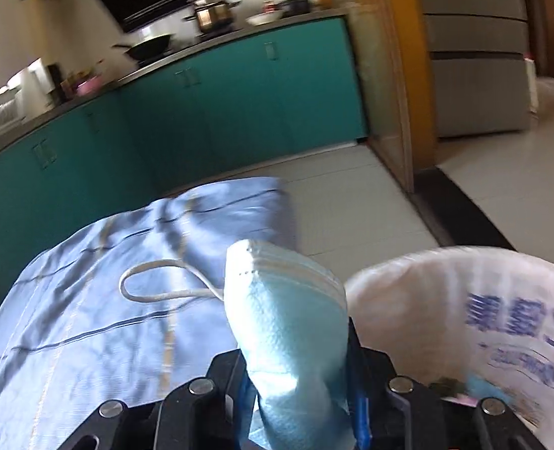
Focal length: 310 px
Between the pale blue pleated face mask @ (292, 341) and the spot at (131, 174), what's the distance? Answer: Approx. 67.5 inches.
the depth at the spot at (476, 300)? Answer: Approx. 9.2 inches.
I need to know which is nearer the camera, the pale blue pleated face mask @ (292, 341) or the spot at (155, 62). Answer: The pale blue pleated face mask @ (292, 341).
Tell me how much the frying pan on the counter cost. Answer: Can't tell from the photo.
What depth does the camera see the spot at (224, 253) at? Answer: Approx. 12.0 inches.
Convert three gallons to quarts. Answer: Three gallons is 12 quarts.
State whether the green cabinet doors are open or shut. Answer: They are shut.
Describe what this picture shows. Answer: A gripper holds a light blue face mask with a white ear loop between a blue cloth and a white container with purple markings, with a kitchen counter and green cabinets behind.
